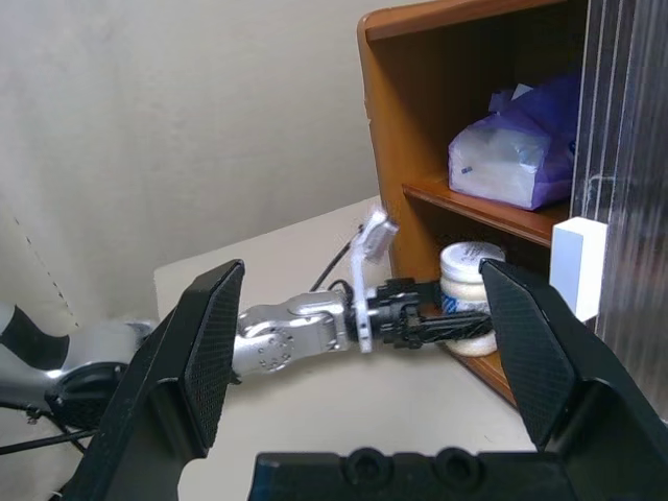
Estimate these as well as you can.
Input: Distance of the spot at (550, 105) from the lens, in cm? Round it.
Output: 28 centimeters from the camera.
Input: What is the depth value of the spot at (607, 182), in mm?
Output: Estimated at 196 millimeters.
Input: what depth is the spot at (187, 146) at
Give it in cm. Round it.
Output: It's roughly 82 centimeters from the lens.
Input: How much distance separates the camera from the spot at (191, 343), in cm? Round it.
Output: 7 centimeters or so.
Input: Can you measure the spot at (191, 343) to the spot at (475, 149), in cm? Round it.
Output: About 28 centimeters.
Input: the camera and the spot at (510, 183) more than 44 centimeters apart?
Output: No
